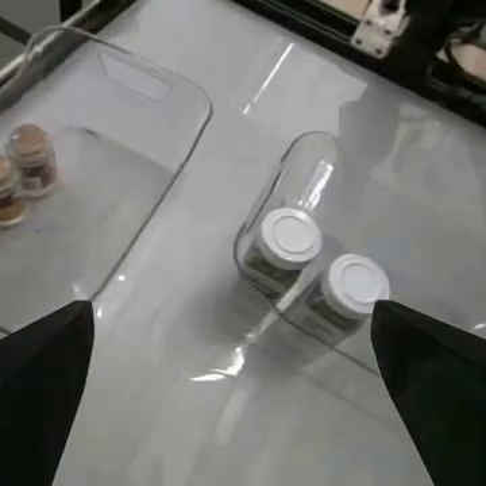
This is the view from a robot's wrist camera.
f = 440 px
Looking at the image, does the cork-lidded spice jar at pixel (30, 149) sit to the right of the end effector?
No
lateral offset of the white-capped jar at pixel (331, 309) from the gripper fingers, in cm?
Right: 8.3 cm
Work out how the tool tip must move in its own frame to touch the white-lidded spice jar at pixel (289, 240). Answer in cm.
Right: 5.4 cm, down: 4.6 cm, forward: 19.4 cm
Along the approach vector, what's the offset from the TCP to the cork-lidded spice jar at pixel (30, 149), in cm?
28.0 cm
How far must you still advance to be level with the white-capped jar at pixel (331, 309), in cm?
17.5 cm
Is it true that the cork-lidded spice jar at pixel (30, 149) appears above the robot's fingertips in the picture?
Yes
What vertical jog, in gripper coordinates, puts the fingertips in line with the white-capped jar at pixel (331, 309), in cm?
Down: 9.0 cm
